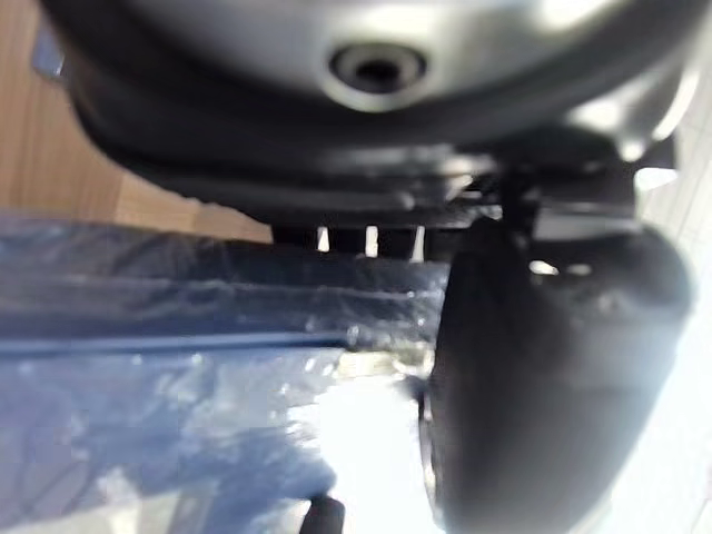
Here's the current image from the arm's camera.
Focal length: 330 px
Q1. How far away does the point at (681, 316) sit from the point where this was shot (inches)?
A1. Roughly 1.9in

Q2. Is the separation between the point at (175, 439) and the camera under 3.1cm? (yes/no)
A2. No

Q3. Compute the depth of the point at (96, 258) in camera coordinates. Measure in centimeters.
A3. Roughly 6.6cm

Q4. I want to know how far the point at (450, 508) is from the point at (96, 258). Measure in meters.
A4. Roughly 0.092m

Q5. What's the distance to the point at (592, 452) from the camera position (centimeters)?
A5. Roughly 5.9cm

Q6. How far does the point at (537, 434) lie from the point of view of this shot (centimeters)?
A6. Roughly 5.9cm

